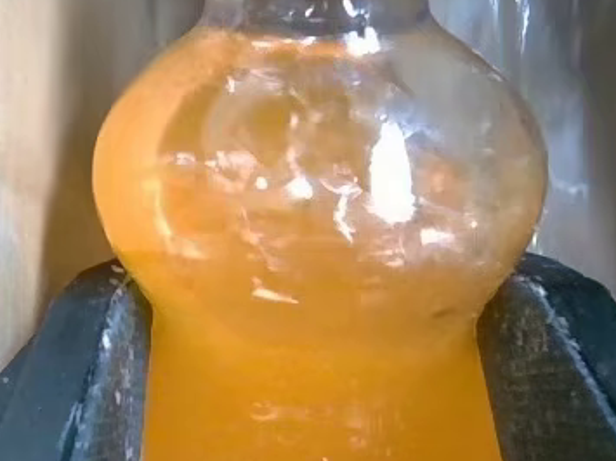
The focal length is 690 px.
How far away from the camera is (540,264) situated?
87 mm

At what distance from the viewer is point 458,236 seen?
0.260 feet

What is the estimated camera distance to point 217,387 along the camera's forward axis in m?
0.089

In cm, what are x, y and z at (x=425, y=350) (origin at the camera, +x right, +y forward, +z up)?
(1.4, 8.6, -1.5)

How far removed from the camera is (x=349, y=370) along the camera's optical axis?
0.086 meters

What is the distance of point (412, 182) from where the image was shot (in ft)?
0.253

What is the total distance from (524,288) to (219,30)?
0.048m

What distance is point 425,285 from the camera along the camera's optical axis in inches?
3.17

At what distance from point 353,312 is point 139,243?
0.027 metres

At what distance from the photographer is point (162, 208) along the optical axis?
0.080 meters

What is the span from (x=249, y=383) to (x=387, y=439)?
0.020 m

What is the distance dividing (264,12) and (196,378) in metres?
0.047

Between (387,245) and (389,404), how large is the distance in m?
0.024

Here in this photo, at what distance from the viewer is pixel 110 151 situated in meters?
0.085

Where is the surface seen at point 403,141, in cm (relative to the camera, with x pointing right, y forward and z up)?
(1.1, 7.7, 1.0)

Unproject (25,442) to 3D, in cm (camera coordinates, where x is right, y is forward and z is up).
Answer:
(-2.6, 6.2, -2.0)

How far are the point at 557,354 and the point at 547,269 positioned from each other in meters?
0.014

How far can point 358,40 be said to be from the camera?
79 mm
